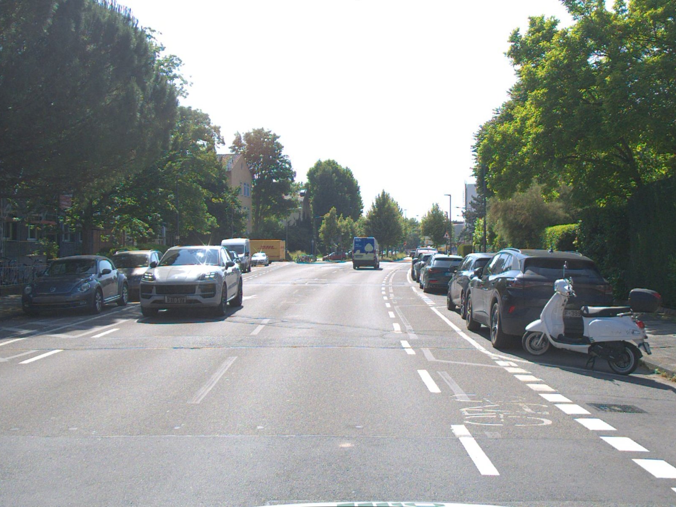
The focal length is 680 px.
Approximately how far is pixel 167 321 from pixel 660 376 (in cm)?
1053

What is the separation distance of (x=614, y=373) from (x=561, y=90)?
11.1 m

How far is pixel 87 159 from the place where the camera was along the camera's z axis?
21538 mm

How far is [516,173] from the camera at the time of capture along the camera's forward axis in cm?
2173

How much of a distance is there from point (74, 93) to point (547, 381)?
1750cm

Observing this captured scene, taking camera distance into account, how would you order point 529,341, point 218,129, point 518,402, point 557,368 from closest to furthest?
1. point 518,402
2. point 557,368
3. point 529,341
4. point 218,129

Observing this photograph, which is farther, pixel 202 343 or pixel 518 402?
pixel 202 343

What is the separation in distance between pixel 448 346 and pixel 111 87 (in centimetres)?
1642

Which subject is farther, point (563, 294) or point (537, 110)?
point (537, 110)

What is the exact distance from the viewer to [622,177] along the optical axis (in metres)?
19.8

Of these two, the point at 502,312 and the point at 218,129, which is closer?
the point at 502,312

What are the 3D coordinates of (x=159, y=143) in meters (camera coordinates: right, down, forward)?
(-6.58, -3.89, 25.34)

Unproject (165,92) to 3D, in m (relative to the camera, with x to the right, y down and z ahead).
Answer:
(-5.71, -5.09, 22.78)

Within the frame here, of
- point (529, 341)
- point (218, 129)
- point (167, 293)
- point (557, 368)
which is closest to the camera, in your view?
point (557, 368)

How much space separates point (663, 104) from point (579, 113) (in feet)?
7.60

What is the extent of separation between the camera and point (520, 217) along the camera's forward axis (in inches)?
1118

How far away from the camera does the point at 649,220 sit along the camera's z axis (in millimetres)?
16912

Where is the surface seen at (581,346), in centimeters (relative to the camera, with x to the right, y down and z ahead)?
(339, 123, 943)

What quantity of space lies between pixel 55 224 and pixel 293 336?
106ft

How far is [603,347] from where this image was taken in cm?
923

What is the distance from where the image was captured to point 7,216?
3406 cm

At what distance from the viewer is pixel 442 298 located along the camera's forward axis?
23.0 metres

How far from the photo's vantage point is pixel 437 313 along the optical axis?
17271 mm
